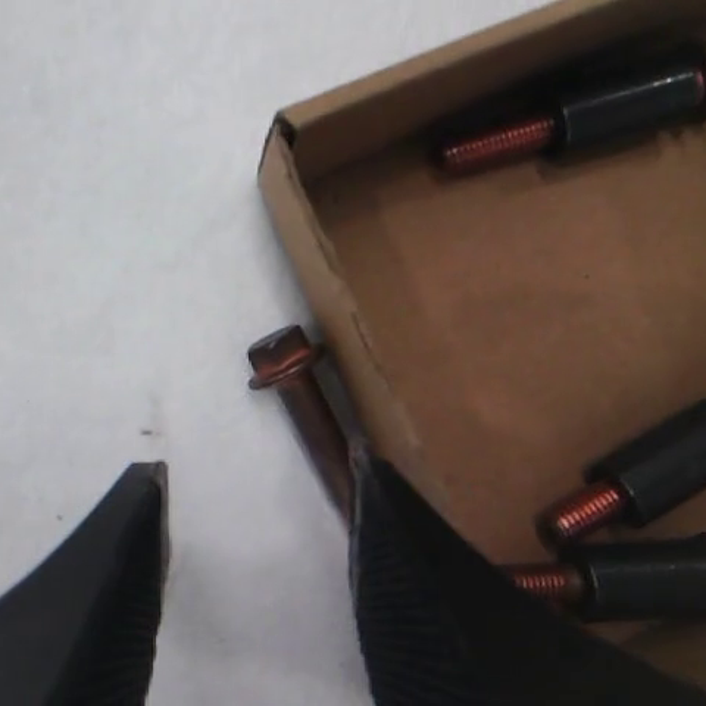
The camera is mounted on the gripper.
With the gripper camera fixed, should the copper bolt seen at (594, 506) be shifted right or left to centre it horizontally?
left

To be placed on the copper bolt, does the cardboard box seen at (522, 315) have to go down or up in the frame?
down

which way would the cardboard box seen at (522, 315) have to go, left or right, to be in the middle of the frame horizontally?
left

